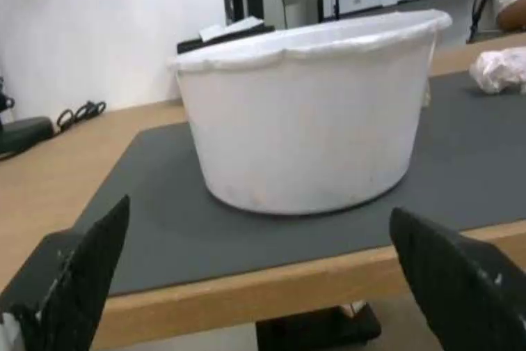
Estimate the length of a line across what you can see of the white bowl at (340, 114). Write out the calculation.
Physical size ≈ 17.9 cm
Opposite edges: (193, 139), (423, 101)
Size in pixels = √((423 − 193)² + (139 − 101)²) = 233 px
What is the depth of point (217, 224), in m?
0.282
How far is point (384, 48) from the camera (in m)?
0.211
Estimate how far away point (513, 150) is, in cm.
29.5
